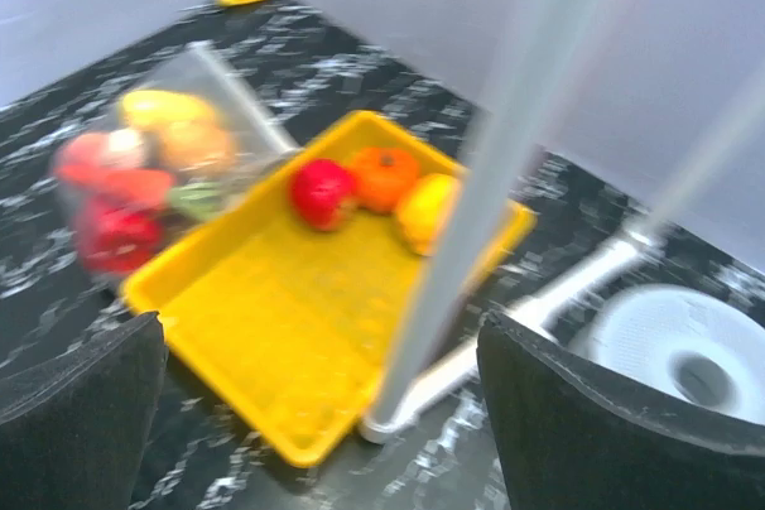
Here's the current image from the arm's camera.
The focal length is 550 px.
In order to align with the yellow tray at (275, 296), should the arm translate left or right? Left.
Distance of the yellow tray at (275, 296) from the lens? Approx. 0.588 meters.
